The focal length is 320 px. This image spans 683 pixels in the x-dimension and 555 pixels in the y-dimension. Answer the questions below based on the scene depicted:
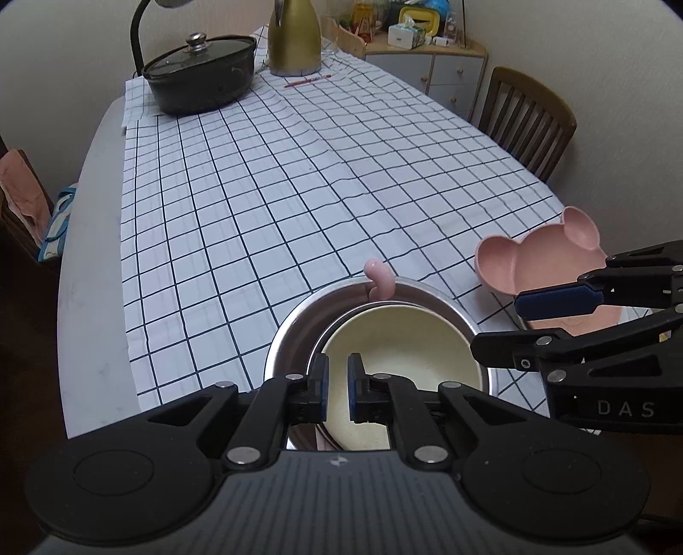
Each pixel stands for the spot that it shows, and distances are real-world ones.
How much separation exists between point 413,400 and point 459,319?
20.4cm

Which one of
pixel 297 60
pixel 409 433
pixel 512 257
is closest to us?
pixel 409 433

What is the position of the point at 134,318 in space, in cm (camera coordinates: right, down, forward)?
(-23.3, 4.0, 31.3)

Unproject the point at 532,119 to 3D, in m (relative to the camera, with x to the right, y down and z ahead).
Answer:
(0.724, -0.613, 0.909)

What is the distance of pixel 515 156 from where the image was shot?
1.053m

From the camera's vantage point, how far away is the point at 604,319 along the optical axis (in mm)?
293

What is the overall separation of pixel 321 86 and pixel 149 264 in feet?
1.852

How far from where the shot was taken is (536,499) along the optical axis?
0.128 ft

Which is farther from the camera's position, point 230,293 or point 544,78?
point 544,78

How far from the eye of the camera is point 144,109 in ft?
1.911

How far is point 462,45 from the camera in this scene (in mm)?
947

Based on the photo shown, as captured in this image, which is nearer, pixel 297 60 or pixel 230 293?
pixel 230 293

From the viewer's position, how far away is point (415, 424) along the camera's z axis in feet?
0.234

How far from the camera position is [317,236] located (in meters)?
0.386

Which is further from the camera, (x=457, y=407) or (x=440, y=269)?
(x=440, y=269)

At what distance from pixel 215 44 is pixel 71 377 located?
718mm

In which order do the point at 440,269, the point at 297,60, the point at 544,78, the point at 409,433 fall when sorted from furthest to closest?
the point at 544,78 → the point at 297,60 → the point at 440,269 → the point at 409,433

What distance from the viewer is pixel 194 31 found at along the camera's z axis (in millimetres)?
739

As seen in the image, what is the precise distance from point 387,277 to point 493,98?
1214 mm

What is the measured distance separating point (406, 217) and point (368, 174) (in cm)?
10.0

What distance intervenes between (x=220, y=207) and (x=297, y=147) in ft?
0.582

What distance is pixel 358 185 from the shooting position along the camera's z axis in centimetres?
44.1

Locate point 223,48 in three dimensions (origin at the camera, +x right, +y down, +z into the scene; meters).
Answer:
(-0.249, -0.517, 0.526)
